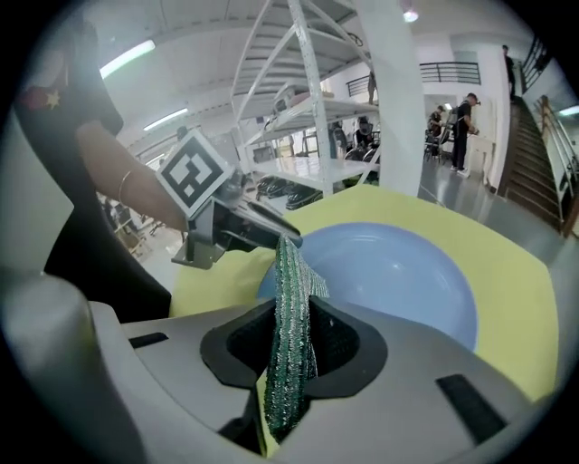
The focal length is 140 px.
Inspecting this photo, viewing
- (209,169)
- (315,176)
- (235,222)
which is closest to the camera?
(209,169)

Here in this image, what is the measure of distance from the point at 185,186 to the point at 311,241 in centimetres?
18.3

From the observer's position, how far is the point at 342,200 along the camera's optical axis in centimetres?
37.8

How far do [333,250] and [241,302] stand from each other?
0.162m

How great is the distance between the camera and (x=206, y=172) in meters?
0.109

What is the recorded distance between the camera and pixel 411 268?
0.155 metres

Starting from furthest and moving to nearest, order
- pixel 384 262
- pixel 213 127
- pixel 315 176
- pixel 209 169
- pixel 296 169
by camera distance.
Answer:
pixel 213 127, pixel 296 169, pixel 315 176, pixel 384 262, pixel 209 169

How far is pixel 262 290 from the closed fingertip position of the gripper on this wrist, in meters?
0.058

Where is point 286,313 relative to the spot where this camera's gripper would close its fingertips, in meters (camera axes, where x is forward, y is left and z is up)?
(-0.025, -0.001, -0.001)

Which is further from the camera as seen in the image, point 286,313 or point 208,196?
point 208,196

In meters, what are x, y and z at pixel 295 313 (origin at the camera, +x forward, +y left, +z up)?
(0.083, 0.000, -0.054)

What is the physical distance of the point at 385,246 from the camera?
0.194m

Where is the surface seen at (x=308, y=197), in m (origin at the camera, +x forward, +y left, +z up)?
(1.418, -0.137, 0.361)

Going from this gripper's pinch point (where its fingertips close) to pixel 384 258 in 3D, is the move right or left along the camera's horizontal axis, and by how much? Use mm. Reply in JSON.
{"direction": "right", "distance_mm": 145}

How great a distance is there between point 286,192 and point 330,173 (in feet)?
4.099

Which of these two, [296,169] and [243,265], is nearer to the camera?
[243,265]

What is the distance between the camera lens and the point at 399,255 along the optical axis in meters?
0.177

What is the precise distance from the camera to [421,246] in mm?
156

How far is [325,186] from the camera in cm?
71.0

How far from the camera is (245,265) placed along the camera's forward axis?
9.22 inches

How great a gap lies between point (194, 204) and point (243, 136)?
96.71 inches

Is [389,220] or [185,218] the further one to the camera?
[389,220]

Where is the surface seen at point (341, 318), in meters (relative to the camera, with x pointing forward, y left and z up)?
(0.069, -0.027, -0.050)

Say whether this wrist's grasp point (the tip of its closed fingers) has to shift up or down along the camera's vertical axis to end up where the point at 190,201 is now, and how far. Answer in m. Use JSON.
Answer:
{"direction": "up", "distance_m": 0.081}

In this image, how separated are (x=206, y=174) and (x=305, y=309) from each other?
0.467 ft

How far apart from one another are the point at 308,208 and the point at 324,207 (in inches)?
1.65

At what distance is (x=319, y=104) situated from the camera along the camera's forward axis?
0.470 metres
